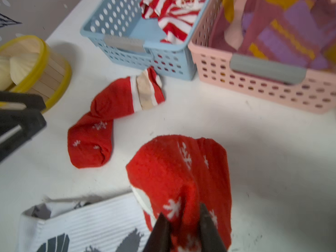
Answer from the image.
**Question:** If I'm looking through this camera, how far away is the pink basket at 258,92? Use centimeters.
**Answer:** The pink basket at 258,92 lies at roughly 22.0 centimetres from the camera.

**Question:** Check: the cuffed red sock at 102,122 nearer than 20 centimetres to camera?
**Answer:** no

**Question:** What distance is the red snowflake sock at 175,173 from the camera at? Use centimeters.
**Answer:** The camera sees the red snowflake sock at 175,173 at a depth of 7.9 centimetres.

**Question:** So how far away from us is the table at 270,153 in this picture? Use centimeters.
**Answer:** The depth at the table at 270,153 is 20.4 centimetres.

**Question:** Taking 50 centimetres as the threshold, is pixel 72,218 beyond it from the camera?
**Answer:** no

